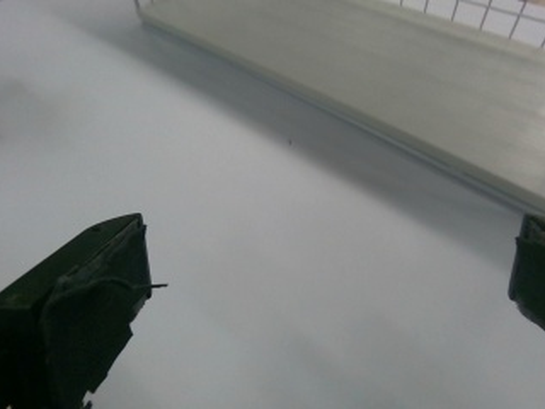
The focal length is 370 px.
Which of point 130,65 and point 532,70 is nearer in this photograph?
point 532,70

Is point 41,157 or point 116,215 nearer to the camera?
point 116,215

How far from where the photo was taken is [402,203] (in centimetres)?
21.6

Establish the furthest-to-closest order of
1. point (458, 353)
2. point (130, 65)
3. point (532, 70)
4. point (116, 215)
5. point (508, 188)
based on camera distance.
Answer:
point (130, 65) > point (532, 70) > point (116, 215) > point (508, 188) > point (458, 353)

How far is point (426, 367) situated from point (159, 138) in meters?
0.221

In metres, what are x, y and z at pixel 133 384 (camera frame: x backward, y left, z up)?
(-0.171, 0.063, -0.082)

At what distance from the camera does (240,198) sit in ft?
0.757

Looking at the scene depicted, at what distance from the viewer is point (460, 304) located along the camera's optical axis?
17.7 cm

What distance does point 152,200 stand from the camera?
0.236 metres

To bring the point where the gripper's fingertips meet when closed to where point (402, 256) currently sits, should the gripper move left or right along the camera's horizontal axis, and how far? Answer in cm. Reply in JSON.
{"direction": "right", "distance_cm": 5.5}

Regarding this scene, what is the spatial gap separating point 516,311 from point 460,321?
2.8 centimetres

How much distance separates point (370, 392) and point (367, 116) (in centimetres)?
16.7

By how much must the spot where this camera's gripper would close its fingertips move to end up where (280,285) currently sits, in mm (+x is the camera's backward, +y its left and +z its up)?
(-82, 12, -36)

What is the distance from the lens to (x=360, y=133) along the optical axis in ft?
0.836

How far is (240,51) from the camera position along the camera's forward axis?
1.000 feet

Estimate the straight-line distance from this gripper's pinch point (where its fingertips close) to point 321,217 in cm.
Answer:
10.5

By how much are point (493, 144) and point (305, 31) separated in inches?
7.21

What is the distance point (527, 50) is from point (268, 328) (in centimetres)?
28.7

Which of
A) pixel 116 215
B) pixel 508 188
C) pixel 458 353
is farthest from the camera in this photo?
pixel 116 215

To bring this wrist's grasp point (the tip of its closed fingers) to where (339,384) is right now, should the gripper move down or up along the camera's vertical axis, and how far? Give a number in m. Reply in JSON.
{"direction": "down", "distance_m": 0.073}

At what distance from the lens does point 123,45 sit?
35.7 cm

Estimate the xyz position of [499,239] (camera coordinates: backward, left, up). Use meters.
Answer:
(-0.196, -0.125, -0.019)

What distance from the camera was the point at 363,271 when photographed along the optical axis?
7.59 inches

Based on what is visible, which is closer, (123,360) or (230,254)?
(123,360)

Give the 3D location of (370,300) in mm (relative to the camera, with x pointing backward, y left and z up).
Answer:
(-183, -49, -48)

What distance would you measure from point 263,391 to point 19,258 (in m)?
0.159

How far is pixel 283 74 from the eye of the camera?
11.06 inches
